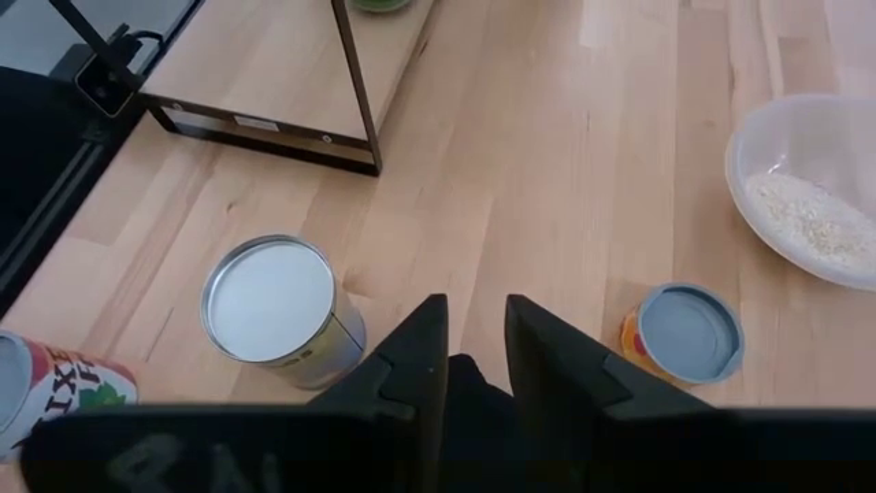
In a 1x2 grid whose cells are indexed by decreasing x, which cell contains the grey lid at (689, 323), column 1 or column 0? Column 0.
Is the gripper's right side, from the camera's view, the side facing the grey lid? Yes.
